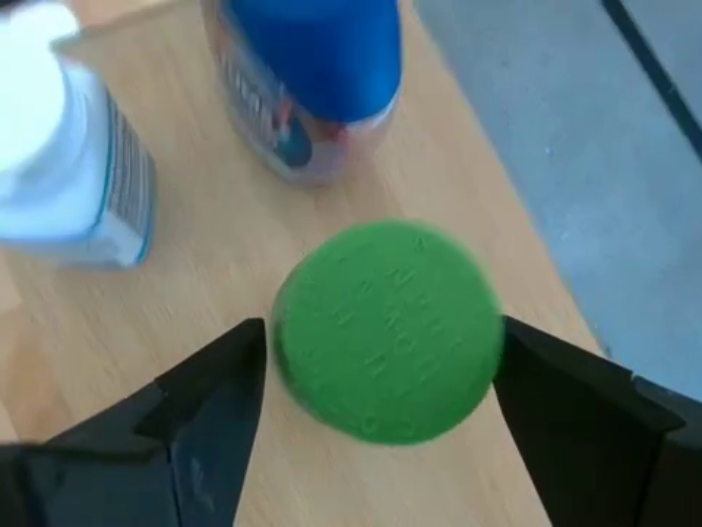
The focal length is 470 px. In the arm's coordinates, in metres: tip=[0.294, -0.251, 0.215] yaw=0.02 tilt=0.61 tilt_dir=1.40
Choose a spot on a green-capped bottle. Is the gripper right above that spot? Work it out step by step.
Green-capped bottle: pixel (385, 352)
Spot straight below the gripper: (381, 341)
Offset right in the image ≈ -0.005 m
Offset up in the image ≈ -0.004 m
Image right, in the arm's axes = (cos(yaw), sin(yaw)) = (cos(0.02), sin(0.02)) = (1.000, 0.020)
Image up, in the arm's axes = (-sin(yaw), cos(yaw)) = (-0.020, 1.000)
Move = offset right × image right + offset up × image up = -0.005 × (1.000, 0.020) + (-0.004) × (-0.020, 1.000) = (-0.005, -0.004) m
Target = tip + move = (0.294, -0.251) + (-0.005, -0.004) = (0.289, -0.255) m
Distance to move = √((-0.005)² + (-0.004)²) = 0.006 m
Lined up (within 0.02 m)? 0.006 < 0.02, so yes
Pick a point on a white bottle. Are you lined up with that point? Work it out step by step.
White bottle: pixel (31, 132)
Spot straight below the gripper: (381, 341)
Offset right in the image ≈ -0.078 m
Offset up in the image ≈ 0.042 m
Image right, in the arm's axes = (cos(yaw), sin(yaw)) = (cos(0.02), sin(0.02)) = (1.000, 0.020)
Image up, in the arm's axes = (-sin(yaw), cos(yaw)) = (-0.020, 1.000)
Move = offset right × image right + offset up × image up = -0.078 × (1.000, 0.020) + 0.042 × (-0.020, 1.000) = (-0.079, 0.040) m
Target = tip + move = (0.294, -0.251) + (-0.079, 0.040) = (0.215, -0.211) m
Distance to move = √((-0.079)² + 0.040²) = 0.089 m
Lined up (within 0.02 m)? 0.089 ≥ 0.02, so no
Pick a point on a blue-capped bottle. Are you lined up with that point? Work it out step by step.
Blue-capped bottle: pixel (302, 81)
Spot straight below the gripper: (381, 341)
Offset right in the image ≈ -0.020 m
Offset up in the image ≈ 0.065 m
Image right, in the arm's axes = (cos(yaw), sin(yaw)) = (cos(0.02), sin(0.02)) = (1.000, 0.020)
Image up, in the arm's axes = (-sin(yaw), cos(yaw)) = (-0.020, 1.000)
Move = offset right × image right + offset up × image up = -0.020 × (1.000, 0.020) + 0.065 × (-0.020, 1.000) = (-0.021, 0.065) m
Target = tip + move = (0.294, -0.251) + (-0.021, 0.065) = (0.273, -0.186) m
Distance to move = √((-0.021)² + 0.065²) = 0.068 m
Lined up (within 0.02 m)? 0.068 ≥ 0.02, so no
